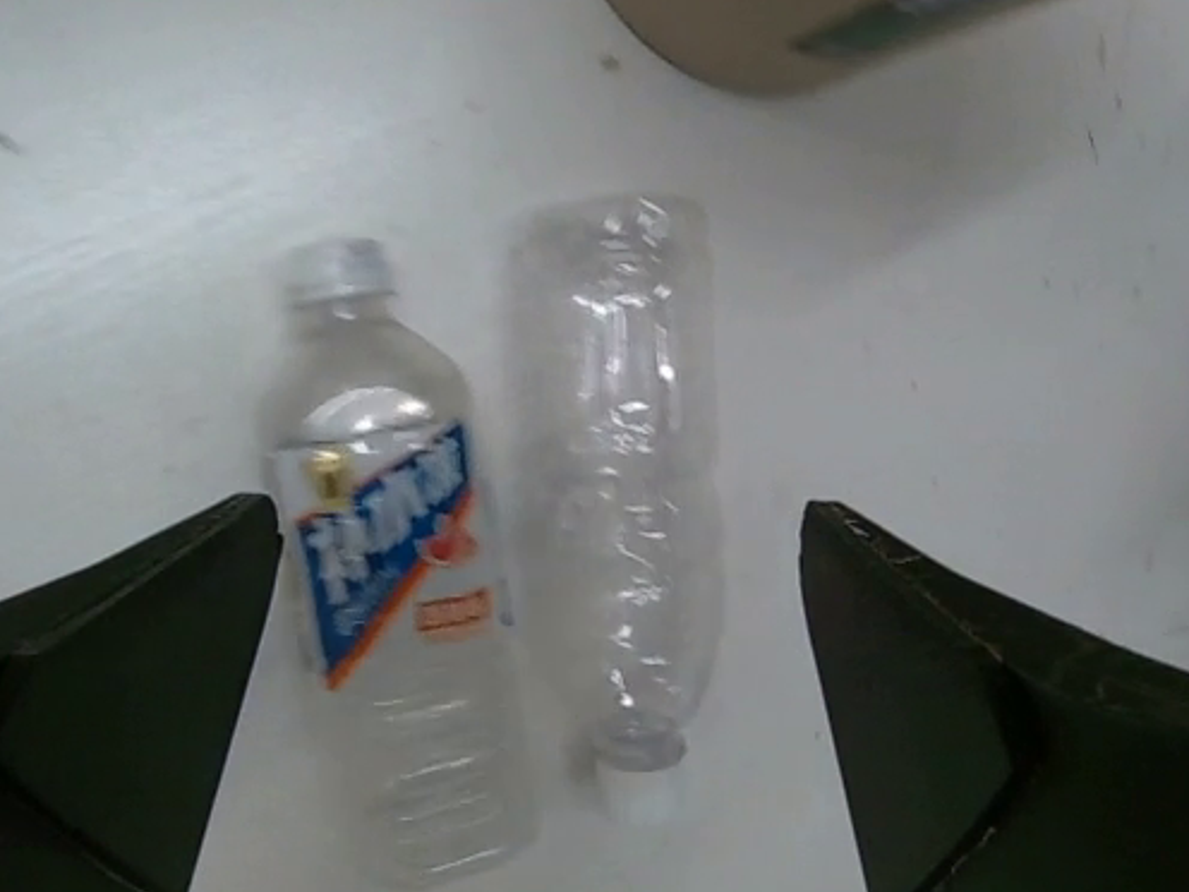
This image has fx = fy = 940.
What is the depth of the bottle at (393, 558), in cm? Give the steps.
Actual size ≈ 5.7 cm
Edge pixels: (297, 578), (495, 538)
Apparent size = sqrt((495 - 297)^2 + (578 - 538)^2) = 202 px
Distance from the camera = focal length * actual size / apparent size = 940 * 5.7 / 202 = 26.5 cm
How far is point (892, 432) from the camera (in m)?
0.391
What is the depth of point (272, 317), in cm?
31.6
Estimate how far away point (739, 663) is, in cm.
37.5
